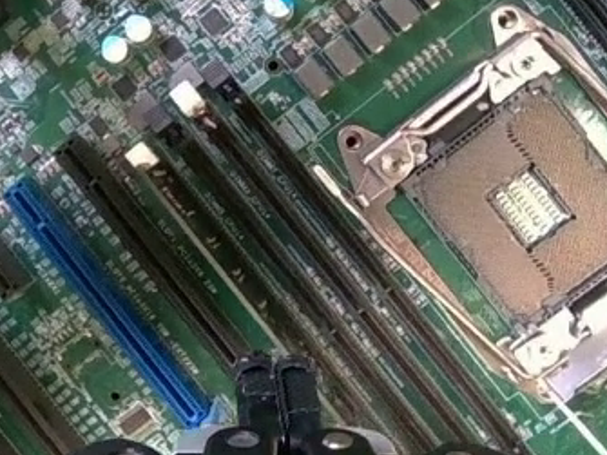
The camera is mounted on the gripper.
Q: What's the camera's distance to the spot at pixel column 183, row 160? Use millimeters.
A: The spot at pixel column 183, row 160 is at a depth of 211 millimeters.
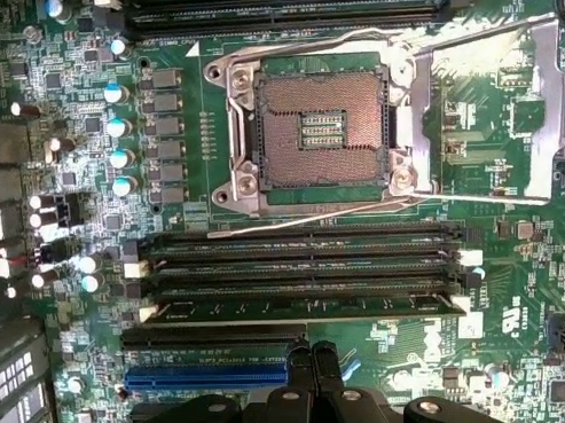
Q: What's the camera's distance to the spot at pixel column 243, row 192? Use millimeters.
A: The spot at pixel column 243, row 192 is at a depth of 204 millimeters.
